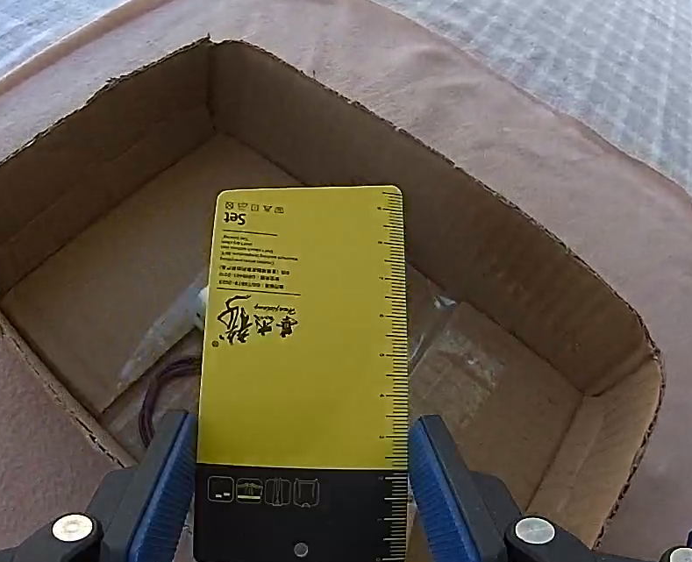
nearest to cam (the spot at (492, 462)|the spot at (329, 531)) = the spot at (329, 531)
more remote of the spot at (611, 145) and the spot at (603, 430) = the spot at (611, 145)
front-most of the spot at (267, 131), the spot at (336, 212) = the spot at (336, 212)
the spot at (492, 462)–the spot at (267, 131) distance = 7.7 inches
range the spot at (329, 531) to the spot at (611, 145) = 14.6 inches
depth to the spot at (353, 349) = 4.7 inches
